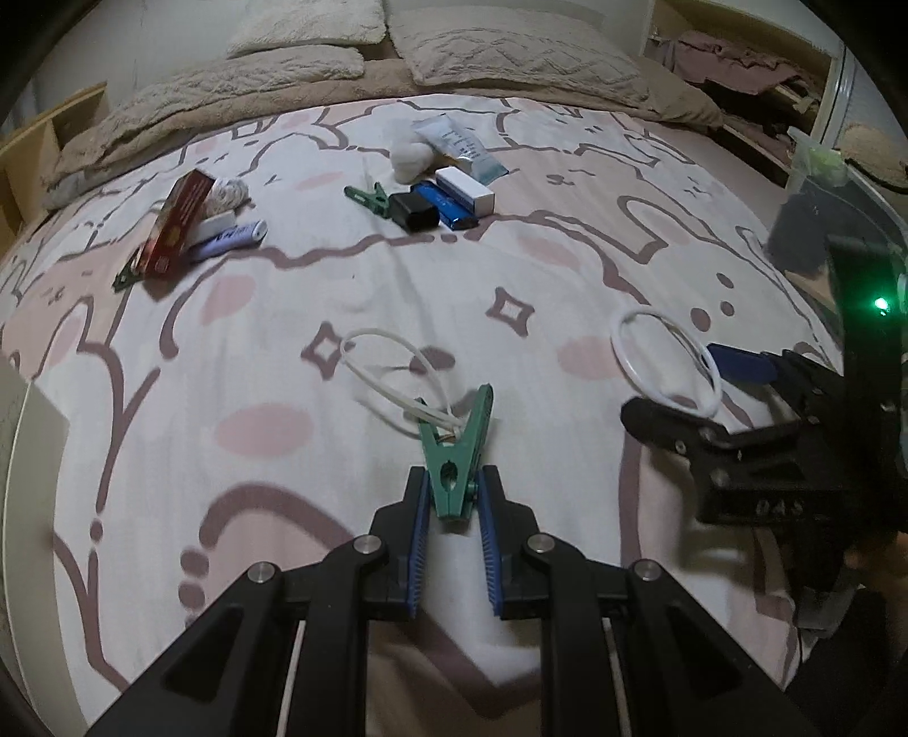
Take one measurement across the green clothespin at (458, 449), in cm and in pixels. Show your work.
Real size ≈ 2.2 cm
Edges: (422, 443), (480, 454)
Size in pixels = √((480 - 422)² + (454 - 443)²) = 59 px
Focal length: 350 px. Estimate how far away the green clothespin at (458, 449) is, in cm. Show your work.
Distance = focal length · real size / size in pixels = 350 · 2.2 / 59 = 13.1 cm
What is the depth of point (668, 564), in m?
0.111
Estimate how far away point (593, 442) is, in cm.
14.2
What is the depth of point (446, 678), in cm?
8.9
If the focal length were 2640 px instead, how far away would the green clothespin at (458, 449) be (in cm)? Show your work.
Distance = focal length · real size / size in pixels = 2640 · 2.2 / 59 = 98.4 cm
